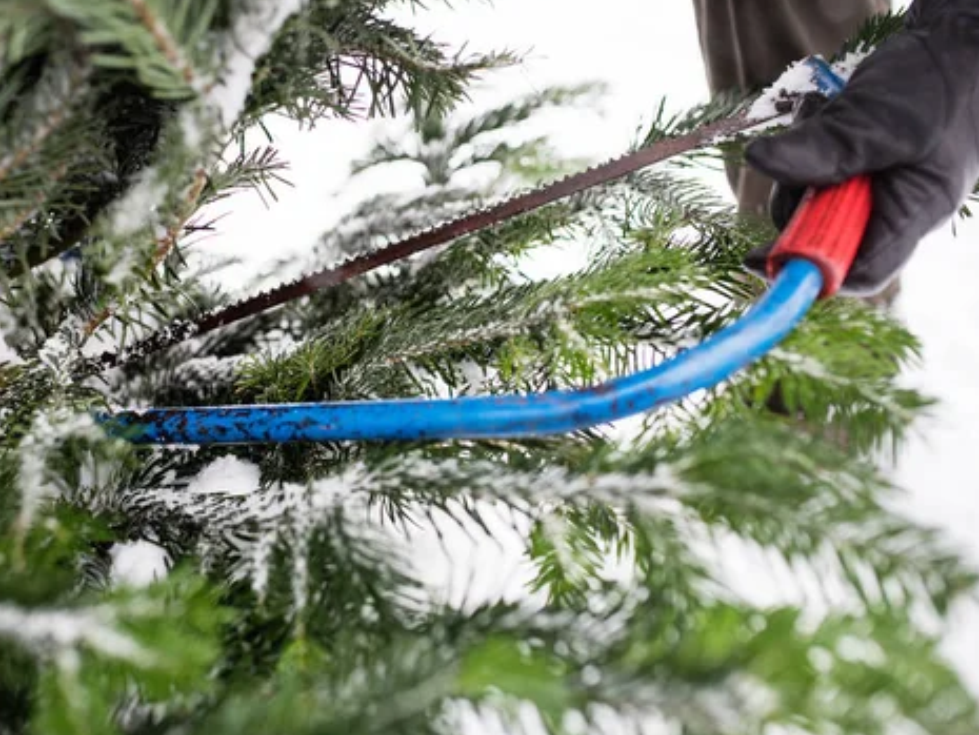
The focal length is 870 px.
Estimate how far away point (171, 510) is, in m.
0.458
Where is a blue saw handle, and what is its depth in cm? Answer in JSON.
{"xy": [556, 411], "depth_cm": 38.3}
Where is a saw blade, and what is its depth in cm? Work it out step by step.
Pixel: (441, 232)
Opposite edges: (93, 359), (782, 106)
Span in the image = √((782 - 93)² + (359 - 106)²) = 734 px
Real span ≈ 43.7 cm
Distance from the camera = focal length × real span / span in the image = 870 × 43.7 / 734 = 51.8 cm
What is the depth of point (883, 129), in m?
0.458
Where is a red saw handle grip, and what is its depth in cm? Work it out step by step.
Pixel: (826, 232)
Opposite edges: (775, 276), (868, 177)
Span in the image = √((868 - 775)² + (276 - 177)²) = 136 px
Real span ≈ 6.8 cm
Distance from the camera = focal length × real span / span in the image = 870 × 6.8 / 136 = 43.5 cm
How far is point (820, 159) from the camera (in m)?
0.448
